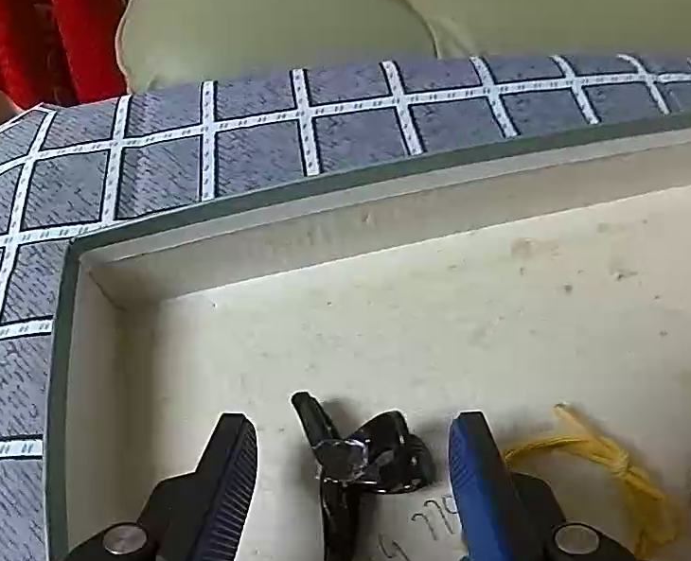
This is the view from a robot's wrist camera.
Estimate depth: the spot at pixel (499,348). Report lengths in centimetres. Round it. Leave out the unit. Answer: 16
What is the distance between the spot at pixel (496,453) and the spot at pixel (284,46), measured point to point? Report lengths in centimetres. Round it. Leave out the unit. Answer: 37
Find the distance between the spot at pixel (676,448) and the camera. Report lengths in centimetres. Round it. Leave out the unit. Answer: 13
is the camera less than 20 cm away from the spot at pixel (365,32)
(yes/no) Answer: No
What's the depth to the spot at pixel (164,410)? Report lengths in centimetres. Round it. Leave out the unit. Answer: 15
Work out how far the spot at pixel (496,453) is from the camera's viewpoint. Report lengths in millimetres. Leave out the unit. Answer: 104
